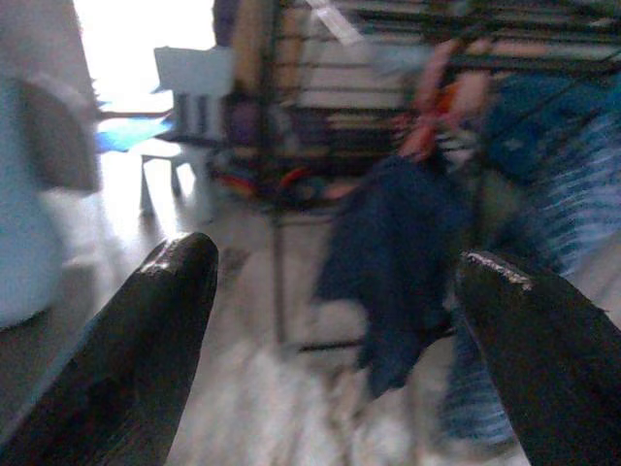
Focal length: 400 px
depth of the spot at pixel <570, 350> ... 6.4 cm
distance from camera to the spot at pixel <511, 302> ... 7.9 cm
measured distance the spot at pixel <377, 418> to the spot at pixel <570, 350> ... 100.0 cm
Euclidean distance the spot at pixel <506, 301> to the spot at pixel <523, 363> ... 1.2 cm
